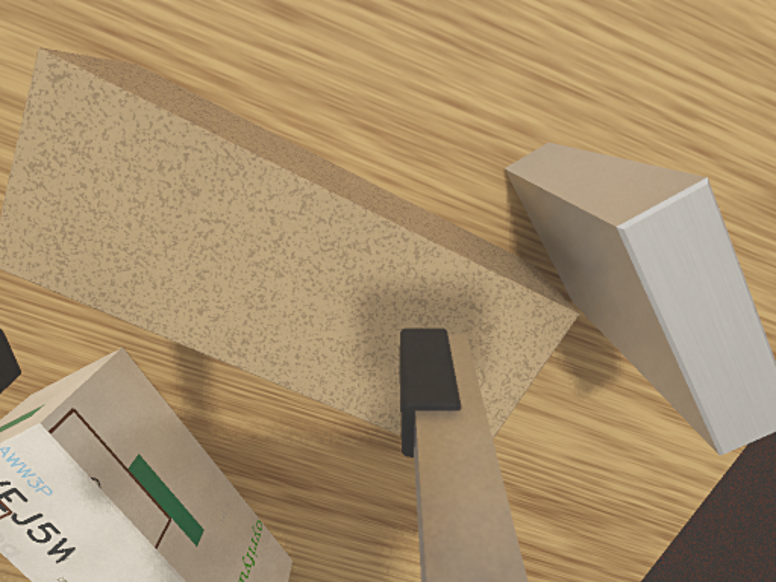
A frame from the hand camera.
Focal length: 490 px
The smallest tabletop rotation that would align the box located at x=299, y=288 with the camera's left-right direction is 27°.
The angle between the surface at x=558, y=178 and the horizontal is 90°.
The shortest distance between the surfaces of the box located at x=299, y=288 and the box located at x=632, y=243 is 0.007 m.
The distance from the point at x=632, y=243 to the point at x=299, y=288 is 0.088 m.
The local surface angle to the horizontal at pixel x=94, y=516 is 0°.
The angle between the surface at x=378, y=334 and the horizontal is 0°.
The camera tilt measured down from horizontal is 69°.
